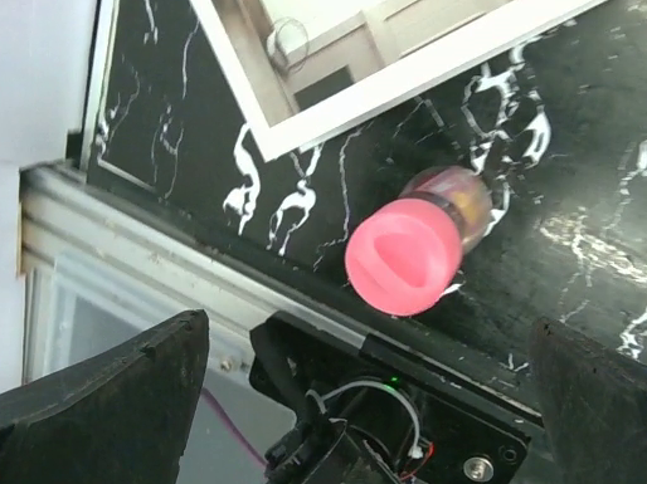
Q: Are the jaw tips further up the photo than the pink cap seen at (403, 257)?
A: No.
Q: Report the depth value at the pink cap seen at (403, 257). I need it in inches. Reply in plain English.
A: From the lens, the pink cap seen at (403, 257) is about 8.1 in away.
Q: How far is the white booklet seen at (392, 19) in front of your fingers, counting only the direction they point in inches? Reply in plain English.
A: Along the tool axis, the white booklet seen at (392, 19) sits beyond the tool tip by 7.0 in.
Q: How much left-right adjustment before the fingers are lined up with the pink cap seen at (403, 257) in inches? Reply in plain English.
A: Laterally, the pink cap seen at (403, 257) lies away from the gripper tips by 0.5 in to the right.
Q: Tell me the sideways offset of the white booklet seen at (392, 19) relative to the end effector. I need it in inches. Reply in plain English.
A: Compared with the fingertips, the white booklet seen at (392, 19) sits off to the side by 0.4 in to the right.
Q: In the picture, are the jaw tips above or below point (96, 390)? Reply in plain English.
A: In the picture, the jaw tips are above point (96, 390).
